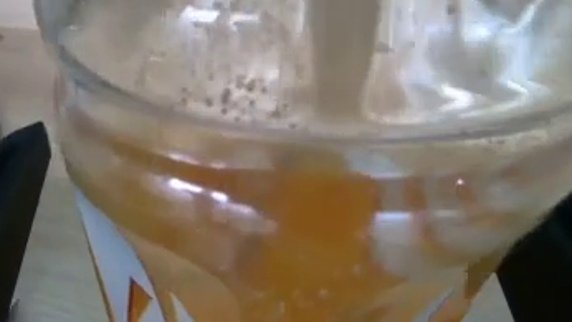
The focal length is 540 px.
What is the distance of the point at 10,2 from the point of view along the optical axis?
0.514m

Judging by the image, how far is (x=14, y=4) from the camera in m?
0.515

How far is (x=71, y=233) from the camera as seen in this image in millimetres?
275

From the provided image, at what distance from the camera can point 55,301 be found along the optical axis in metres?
0.238

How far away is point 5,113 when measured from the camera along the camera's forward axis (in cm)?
38.1

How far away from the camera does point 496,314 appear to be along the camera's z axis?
0.249 metres

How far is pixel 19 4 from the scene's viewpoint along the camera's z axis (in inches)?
20.22
